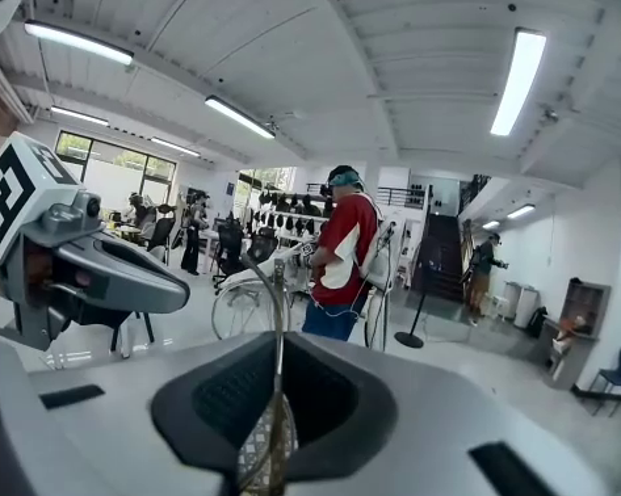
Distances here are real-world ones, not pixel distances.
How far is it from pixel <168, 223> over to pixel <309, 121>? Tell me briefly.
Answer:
Straight-line distance, pixel <168, 223> to pixel <309, 121>: 2.5 meters.
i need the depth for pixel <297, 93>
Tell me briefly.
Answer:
The camera depth at pixel <297, 93> is 2.1 meters.
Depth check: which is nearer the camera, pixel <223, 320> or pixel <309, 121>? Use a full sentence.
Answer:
Between pixel <223, 320> and pixel <309, 121>, the one more in the foreground is pixel <223, 320>.
